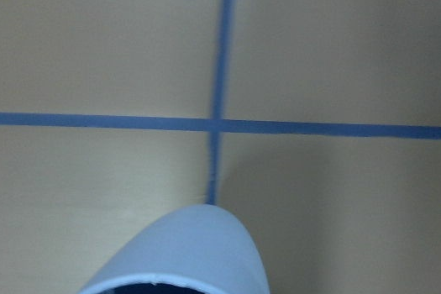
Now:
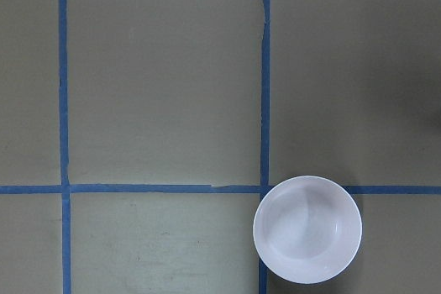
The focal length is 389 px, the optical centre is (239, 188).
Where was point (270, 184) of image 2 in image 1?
out of view
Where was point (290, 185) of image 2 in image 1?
out of view
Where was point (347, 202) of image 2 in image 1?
out of view
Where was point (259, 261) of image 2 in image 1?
out of view
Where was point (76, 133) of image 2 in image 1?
out of view
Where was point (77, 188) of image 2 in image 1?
out of view
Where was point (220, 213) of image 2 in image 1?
out of view
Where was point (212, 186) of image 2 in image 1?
out of view
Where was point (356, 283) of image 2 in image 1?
out of view
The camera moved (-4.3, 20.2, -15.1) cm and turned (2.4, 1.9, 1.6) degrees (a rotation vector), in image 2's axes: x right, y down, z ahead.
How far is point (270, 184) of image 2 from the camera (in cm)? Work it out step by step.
Same point in image 1: out of view, so can't triangulate
Depth by eye ≈ 47.0 cm
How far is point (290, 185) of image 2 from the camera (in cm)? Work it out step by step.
Same point in image 1: out of view, so can't triangulate
Depth by eye ≈ 44.4 cm
